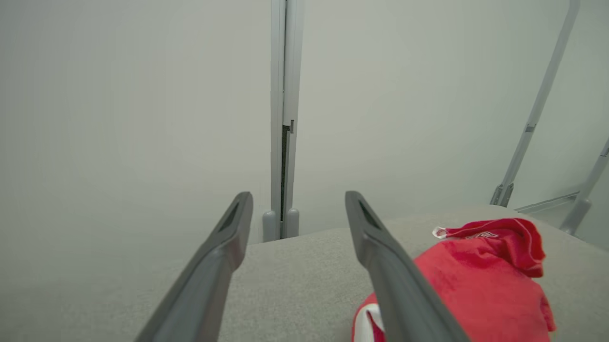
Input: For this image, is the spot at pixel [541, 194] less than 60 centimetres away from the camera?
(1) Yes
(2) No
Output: (2) No
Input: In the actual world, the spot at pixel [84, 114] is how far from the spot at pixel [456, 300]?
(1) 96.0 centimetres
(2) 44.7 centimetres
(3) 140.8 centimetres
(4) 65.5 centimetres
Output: (4) 65.5 centimetres
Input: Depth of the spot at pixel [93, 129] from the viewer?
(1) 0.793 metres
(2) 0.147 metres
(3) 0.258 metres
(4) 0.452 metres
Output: (4) 0.452 metres
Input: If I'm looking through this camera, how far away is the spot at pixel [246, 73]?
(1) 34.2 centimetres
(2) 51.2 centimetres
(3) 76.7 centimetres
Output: (2) 51.2 centimetres
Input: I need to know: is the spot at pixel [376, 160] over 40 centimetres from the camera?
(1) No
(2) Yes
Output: (2) Yes
